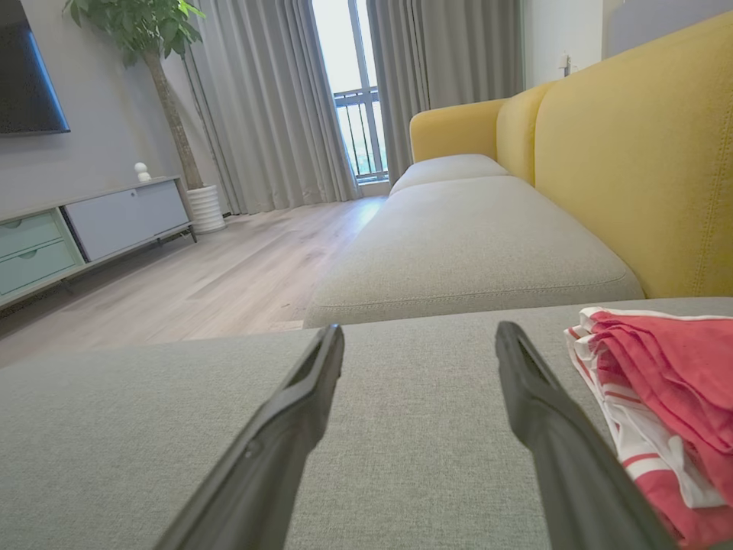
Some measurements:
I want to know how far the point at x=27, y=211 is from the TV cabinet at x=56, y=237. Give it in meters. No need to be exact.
Looks like 0.2 m.
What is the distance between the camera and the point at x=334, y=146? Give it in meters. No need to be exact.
Close to 3.7 m.
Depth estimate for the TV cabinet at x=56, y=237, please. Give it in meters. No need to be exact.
I'd say 2.1 m.
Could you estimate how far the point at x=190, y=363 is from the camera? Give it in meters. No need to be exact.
I'd say 0.4 m.
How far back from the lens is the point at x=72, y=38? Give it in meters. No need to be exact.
2.7 m, roughly.
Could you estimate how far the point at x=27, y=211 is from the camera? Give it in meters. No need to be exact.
1.9 m or so.
